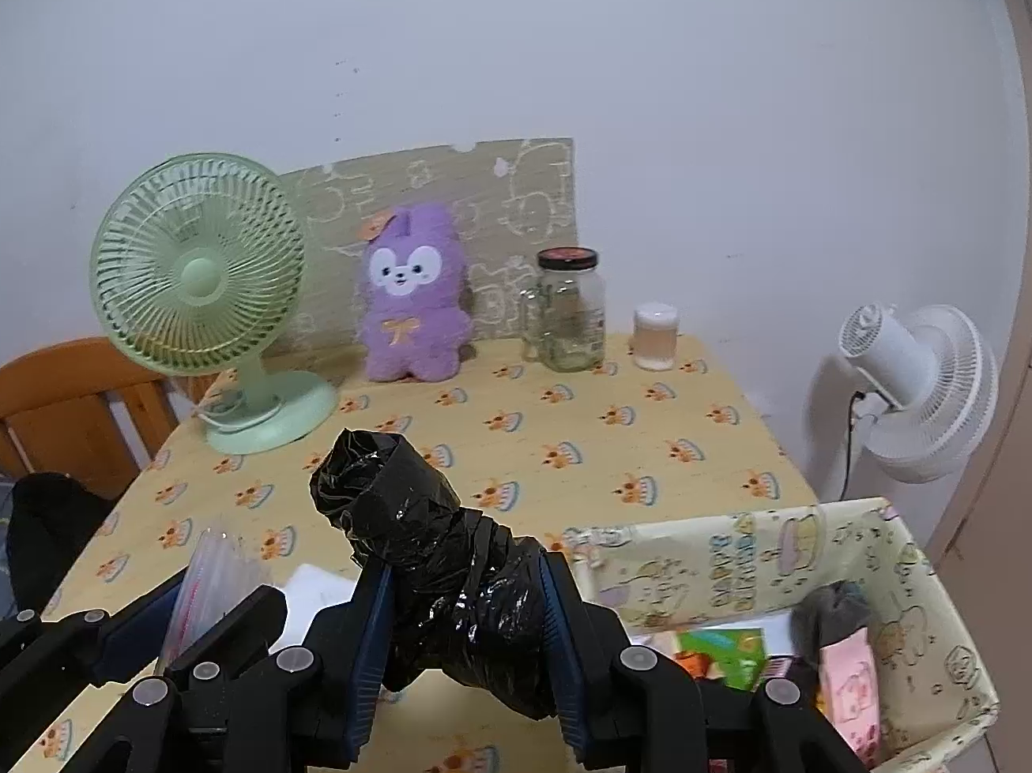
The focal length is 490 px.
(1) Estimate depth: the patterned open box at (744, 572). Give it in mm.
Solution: 225mm
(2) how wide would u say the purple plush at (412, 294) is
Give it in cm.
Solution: 12.2cm
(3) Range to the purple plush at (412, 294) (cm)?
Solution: 54.9cm
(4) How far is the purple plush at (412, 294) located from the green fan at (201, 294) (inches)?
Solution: 10.0in
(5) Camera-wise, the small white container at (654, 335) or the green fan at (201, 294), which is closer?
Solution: the green fan
